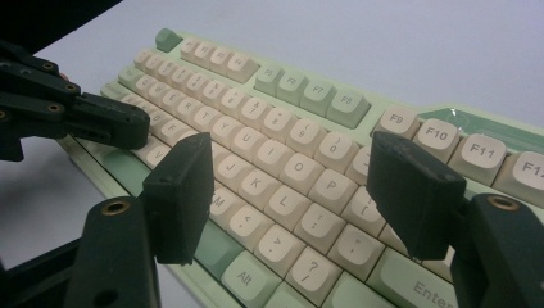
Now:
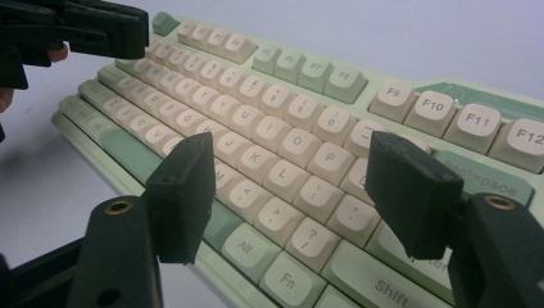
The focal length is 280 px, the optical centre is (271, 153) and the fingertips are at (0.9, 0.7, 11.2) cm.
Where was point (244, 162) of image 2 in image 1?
[245, 188]
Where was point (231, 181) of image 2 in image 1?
[232, 207]
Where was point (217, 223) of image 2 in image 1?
[217, 251]
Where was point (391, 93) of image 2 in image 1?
[394, 119]
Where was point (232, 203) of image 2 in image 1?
[233, 231]
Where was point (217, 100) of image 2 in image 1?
[219, 121]
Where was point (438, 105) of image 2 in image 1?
[441, 134]
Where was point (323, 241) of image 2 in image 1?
[324, 275]
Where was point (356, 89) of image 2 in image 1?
[358, 113]
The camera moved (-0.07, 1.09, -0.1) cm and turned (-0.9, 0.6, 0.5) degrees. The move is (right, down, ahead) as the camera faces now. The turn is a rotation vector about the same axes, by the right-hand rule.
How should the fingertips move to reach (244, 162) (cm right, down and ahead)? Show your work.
In image 1: (245, 188)
Lens distortion: small
Corrected for the turn = (245, 188) rotated by (0.9, -0.6, -0.5) degrees = (242, 184)
Shift in y = 184 - 162 = 22 px
Pixels from centre = 184 - 153 = 31 px
Depth = (focal length · move down - pixels from centre · move ahead) / shift = (280 · 1.09 - 31 · (-0.1)) / 22 = (305.2 - (-3.1)) / 22 = 308.3 / 22 = 14.0 cm
Right of the camera = (x - centre x) · depth / focal length = (244 - 271) · 14.0 / 280 = -1.4 cm
Down from the camera = (y - centre y) · depth / focal length = (162 - 153) · 14.0 / 280 = 0.5 cm
From the fingertips = (right, down, depth) - fingertips = (-1.4, 0.5, 14.0) - (0.9, 0.7, 11.2) = (-2.3, -0.2, 2.8) cm
Between the fingers? no
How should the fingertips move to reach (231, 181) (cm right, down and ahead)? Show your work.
In image 1: (232, 207)
Lens distortion: small
Corrected for the turn = (232, 207) rotated by (0.9, -0.6, -0.5) degrees = (230, 203)
Shift in y = 203 - 181 = 22 px
Pixels from centre = 203 - 153 = 50 px
Depth = (focal length · move down - pixels from centre · move ahead) / shift = (280 · 1.09 - 50 · (-0.1)) / 22 = (305.2 - (-5)) / 22 = 310.2 / 22 = 14.1 cm
Right of the camera = (x - centre x) · depth / focal length = (231 - 271) · 14.1 / 280 = -2.0 cm
Down from the camera = (y - centre y) · depth / focal length = (181 - 153) · 14.1 / 280 = 1.4 cm
From the fingertips = (right, down, depth) - fingertips = (-2.0, 1.4, 14.1) - (0.9, 0.7, 11.2) = (-2.9, 0.7, 2.9) cm
Between the fingers? no
